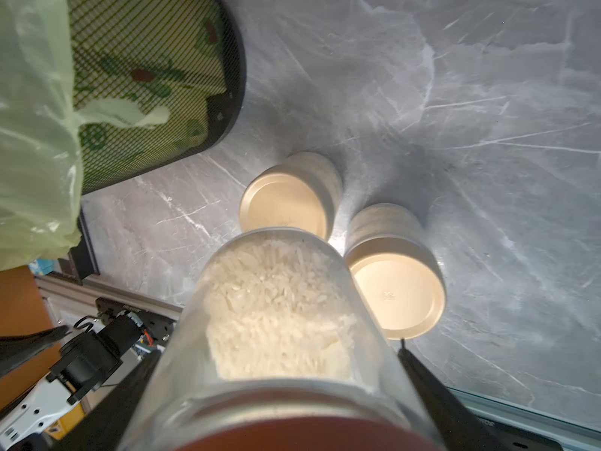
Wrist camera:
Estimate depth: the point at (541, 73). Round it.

23 cm

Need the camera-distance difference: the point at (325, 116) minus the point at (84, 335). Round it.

-14 cm

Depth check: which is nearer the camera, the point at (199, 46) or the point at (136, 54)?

the point at (136, 54)

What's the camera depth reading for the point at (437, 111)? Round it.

26 cm

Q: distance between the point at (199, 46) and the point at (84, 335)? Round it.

49 cm

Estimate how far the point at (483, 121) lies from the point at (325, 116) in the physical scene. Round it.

15 cm

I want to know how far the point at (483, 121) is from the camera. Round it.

25 cm

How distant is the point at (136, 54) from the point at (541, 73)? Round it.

33 cm

